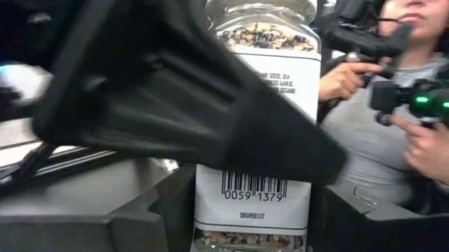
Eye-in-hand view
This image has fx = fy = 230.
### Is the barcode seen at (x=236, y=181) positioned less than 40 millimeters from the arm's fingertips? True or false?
true

